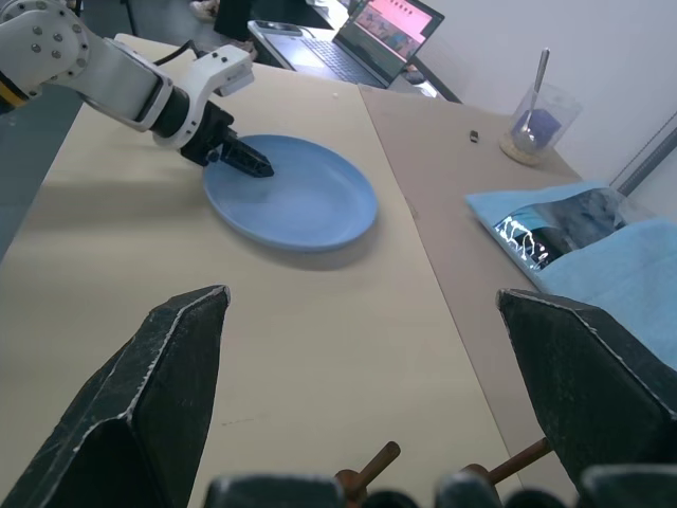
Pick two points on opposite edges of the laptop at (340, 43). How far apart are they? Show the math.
True span ≈ 40.6 cm
Edges: (270, 43), (423, 43)
Apparent span = 423 − 270 = 153 px
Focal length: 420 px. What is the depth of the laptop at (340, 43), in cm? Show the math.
Depth = focal length × true span / apparent span = 420 × 40.6 / 153 = 111.5 cm
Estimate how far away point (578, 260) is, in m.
0.469
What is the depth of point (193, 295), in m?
0.087
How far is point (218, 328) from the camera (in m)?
0.092
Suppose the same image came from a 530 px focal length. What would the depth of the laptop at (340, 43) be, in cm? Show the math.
Depth = focal length × true span / apparent span = 530 × 40.6 / 153 = 140.6 cm
